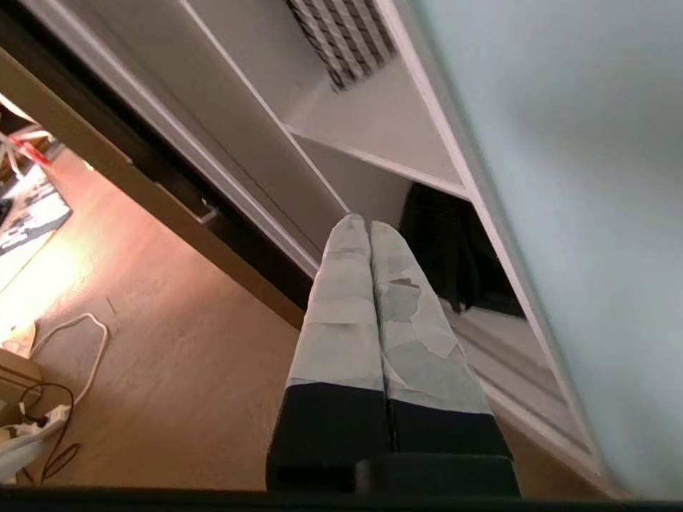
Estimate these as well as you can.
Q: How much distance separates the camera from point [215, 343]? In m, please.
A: around 1.295 m
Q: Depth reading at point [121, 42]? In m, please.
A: around 0.537 m
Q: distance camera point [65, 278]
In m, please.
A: around 2.019 m
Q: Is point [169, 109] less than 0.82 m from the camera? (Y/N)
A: Y
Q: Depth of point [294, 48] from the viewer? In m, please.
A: around 0.656 m
